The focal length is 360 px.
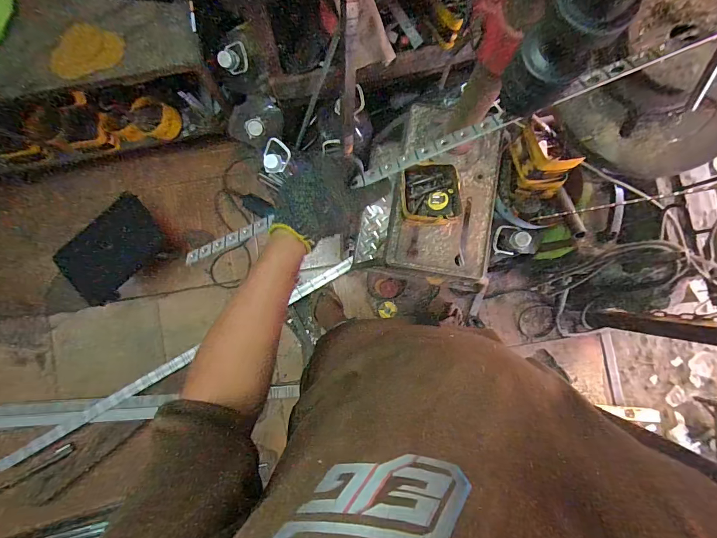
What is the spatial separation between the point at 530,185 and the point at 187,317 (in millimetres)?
1060

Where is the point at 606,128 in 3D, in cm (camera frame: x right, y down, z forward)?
(30.4, -17.2, 44.0)

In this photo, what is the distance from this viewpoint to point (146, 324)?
3.263 feet

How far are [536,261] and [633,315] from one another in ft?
1.171

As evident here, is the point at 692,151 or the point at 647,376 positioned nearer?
the point at 692,151

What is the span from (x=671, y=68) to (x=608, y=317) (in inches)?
37.53

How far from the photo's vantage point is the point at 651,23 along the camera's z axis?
39.5cm

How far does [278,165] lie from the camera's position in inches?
37.48

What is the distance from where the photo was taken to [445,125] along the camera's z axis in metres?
0.818

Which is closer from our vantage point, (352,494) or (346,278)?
(352,494)

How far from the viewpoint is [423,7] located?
0.801 m

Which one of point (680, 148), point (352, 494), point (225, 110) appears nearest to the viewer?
point (352, 494)

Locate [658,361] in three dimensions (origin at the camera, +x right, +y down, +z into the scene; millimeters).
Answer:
(1164, 360, 1392)

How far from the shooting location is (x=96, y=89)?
3.025ft

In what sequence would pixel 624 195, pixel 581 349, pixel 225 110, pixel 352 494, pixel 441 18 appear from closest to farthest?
pixel 352 494 < pixel 441 18 < pixel 624 195 < pixel 225 110 < pixel 581 349

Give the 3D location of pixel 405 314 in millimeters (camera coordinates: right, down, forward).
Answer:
(174, 169, 1318)

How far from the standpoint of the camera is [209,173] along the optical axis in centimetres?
125.3

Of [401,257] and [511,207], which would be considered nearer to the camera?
[401,257]

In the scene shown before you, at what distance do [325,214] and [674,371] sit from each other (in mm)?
1472

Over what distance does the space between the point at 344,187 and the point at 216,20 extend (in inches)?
20.77

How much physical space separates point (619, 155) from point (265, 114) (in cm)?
85.9

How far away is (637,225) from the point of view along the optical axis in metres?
0.927

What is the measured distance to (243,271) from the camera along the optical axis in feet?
3.726
